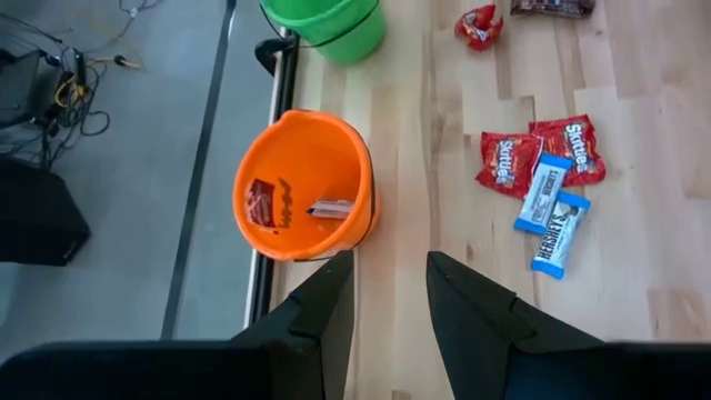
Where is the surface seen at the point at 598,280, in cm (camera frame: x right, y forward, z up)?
(25.3, 37.6, -8.1)

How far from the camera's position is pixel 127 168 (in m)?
2.046

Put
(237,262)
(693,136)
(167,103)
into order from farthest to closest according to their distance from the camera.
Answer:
(167,103) → (237,262) → (693,136)

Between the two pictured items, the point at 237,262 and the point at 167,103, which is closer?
the point at 237,262

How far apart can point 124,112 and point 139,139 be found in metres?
0.269

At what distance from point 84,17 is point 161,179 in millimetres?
1726

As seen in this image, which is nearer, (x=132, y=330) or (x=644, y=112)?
(x=644, y=112)

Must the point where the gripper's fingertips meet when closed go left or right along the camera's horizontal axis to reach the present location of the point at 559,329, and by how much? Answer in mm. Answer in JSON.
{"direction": "right", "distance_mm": 25}

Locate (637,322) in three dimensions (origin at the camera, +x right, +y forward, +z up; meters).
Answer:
(0.278, 0.355, -0.119)

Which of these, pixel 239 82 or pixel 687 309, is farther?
pixel 239 82

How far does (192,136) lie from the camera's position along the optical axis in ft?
6.270

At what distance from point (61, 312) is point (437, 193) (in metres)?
2.354

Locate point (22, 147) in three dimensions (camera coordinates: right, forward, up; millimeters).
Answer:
(-2364, 2506, 395)

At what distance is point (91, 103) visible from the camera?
7.662ft

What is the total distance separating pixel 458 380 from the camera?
8.1cm

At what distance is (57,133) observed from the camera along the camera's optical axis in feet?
7.851

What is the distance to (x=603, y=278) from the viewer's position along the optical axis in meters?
0.375

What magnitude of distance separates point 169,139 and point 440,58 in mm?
1870

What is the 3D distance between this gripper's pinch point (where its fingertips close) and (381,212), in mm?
380

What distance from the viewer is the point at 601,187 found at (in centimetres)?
39.7

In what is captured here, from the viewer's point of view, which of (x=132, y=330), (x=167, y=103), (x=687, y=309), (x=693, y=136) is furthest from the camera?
(x=167, y=103)

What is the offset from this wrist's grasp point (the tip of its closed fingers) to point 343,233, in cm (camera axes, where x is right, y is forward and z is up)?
(-2.5, 24.6, -1.1)

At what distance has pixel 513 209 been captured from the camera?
0.426 metres

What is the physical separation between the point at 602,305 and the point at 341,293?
1.310 ft

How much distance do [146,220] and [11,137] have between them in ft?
5.492

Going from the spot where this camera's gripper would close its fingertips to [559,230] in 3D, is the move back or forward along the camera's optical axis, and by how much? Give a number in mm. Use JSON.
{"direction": "forward", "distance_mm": 280}

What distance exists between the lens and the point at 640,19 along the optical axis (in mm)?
426
